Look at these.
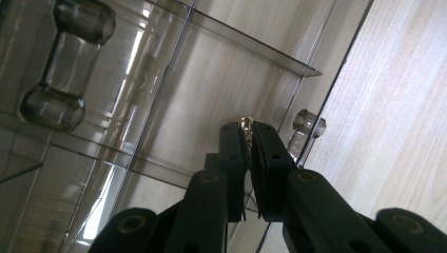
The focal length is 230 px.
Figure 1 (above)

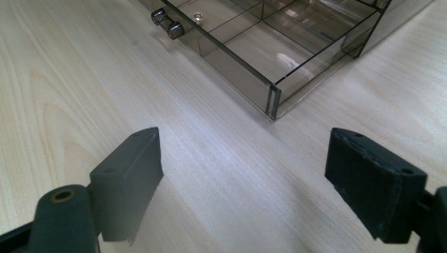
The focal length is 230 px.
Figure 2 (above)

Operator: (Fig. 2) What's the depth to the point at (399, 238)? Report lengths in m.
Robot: I'd say 0.066 m.
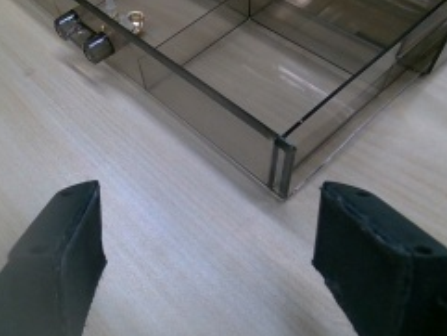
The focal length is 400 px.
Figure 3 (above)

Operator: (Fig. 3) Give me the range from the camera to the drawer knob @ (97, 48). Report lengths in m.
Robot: The drawer knob @ (97, 48) sits about 0.170 m away.
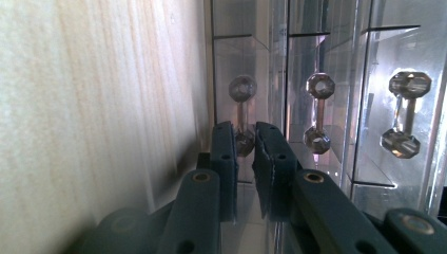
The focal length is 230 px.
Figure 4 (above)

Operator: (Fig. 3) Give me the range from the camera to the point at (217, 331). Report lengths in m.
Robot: I'd say 0.119 m.
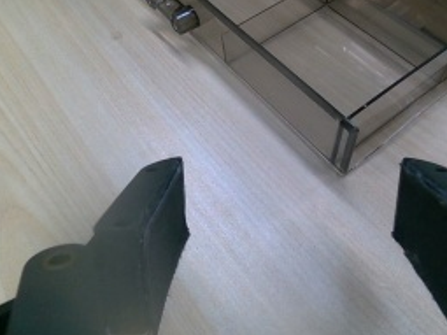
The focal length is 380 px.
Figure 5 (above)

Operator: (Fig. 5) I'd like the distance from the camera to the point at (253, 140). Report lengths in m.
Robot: 0.158 m, roughly.
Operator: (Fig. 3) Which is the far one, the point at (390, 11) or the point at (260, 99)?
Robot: The point at (390, 11), by depth.
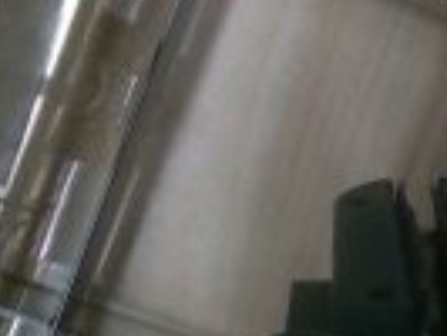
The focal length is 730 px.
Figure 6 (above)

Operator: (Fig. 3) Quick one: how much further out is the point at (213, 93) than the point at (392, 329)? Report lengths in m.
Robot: Close to 0.063 m.
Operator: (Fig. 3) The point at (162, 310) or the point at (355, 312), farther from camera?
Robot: The point at (162, 310) is deeper.
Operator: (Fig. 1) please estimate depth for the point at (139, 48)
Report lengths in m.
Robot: Its depth is about 0.108 m.
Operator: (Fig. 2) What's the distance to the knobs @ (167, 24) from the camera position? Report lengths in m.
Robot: Its depth is about 0.178 m.
